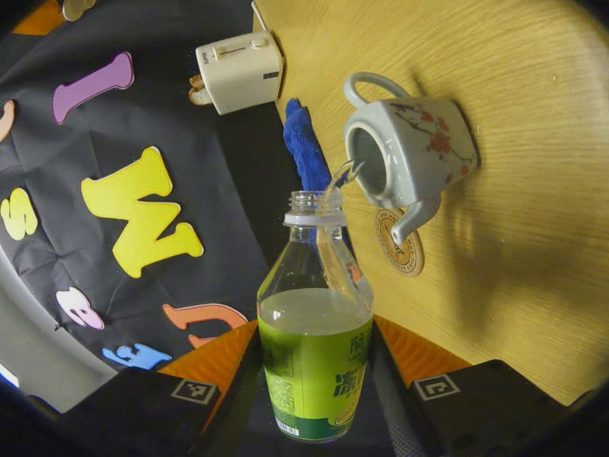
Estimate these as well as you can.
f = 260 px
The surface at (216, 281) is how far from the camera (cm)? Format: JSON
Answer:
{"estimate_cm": 61.1}
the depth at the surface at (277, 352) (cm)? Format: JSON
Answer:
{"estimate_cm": 9.9}
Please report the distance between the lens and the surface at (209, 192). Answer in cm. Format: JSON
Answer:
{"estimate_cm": 54.7}
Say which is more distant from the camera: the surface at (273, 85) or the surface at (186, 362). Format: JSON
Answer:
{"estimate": "surface at (273, 85)"}
